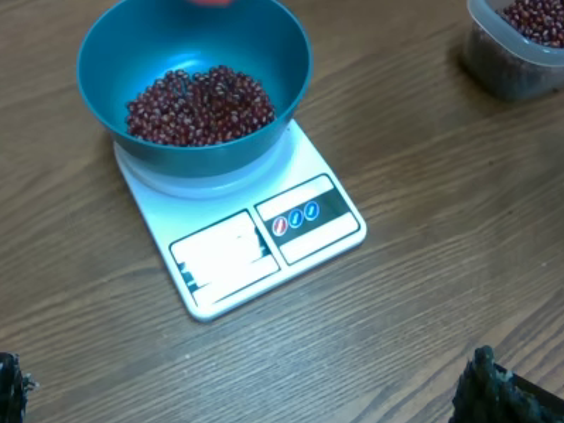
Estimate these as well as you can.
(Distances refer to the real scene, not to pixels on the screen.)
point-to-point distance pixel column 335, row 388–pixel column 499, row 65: 32.0 cm
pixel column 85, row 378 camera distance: 31.0 cm
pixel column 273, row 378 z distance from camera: 32.0 cm
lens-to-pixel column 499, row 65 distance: 43.1 cm
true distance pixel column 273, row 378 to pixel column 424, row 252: 15.7 cm
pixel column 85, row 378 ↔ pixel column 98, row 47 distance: 24.3 cm
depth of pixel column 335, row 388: 32.0 cm
